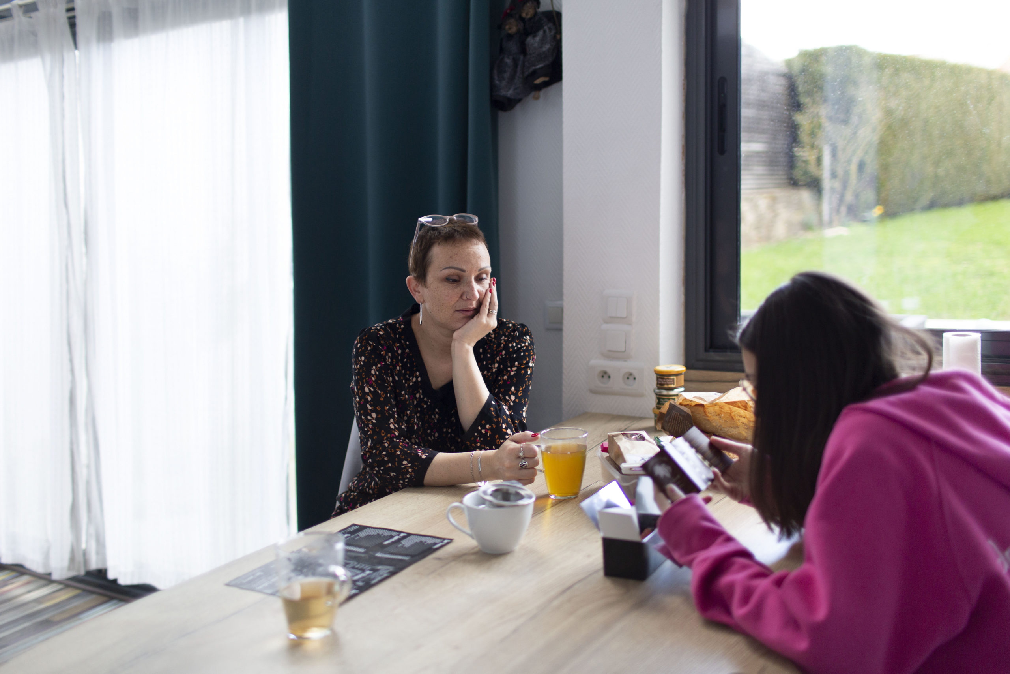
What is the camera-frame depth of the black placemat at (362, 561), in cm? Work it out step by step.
Opposite edges: (228, 584), (451, 540)
Actual size parallel to the image plane ≈ 31.2 cm
Apparent size = √((451 - 228)² + (584 - 540)²) = 227 px
Focal length ≈ 730 px
Depth = focal length · actual size / apparent size = 730 · 31.2 / 227 = 100.3 cm
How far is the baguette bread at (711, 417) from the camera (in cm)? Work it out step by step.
Opposite edges: (677, 404), (753, 404)
Actual size parallel to the image plane ≈ 15.9 cm
Apparent size = 753 - 677 = 76 px
Depth = focal length · actual size / apparent size = 730 · 15.9 / 76 = 152.7 cm
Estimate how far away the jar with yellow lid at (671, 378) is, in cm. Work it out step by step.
Opposite edges: (653, 370), (685, 370)
Actual size parallel to the image plane ≈ 7.7 cm
Apparent size = 685 - 653 = 32 px
Depth = focal length · actual size / apparent size = 730 · 7.7 / 32 = 175.7 cm
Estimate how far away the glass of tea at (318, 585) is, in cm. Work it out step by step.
Opposite edges: (313, 532), (313, 638)
Actual size parallel to the image plane ≈ 11.6 cm
Apparent size = 638 - 532 = 106 px
Depth = focal length · actual size / apparent size = 730 · 11.6 / 106 = 79.9 cm
